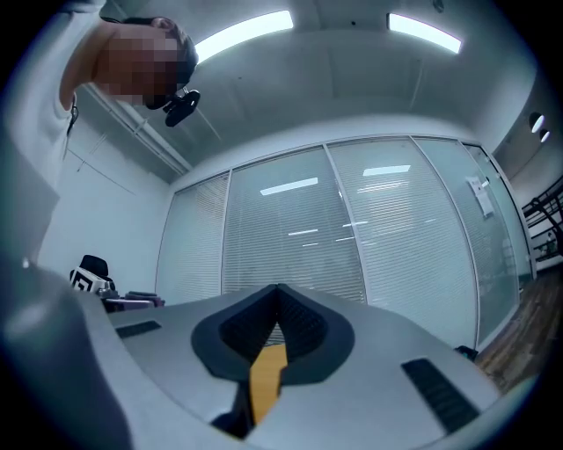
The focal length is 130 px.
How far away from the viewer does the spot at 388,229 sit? 80.9 centimetres
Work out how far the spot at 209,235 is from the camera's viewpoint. 124.0 centimetres
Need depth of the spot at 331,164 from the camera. 114.9 centimetres
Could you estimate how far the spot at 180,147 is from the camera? 202.6 centimetres
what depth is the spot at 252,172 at 140.1 centimetres
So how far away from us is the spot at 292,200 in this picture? 112.9 centimetres
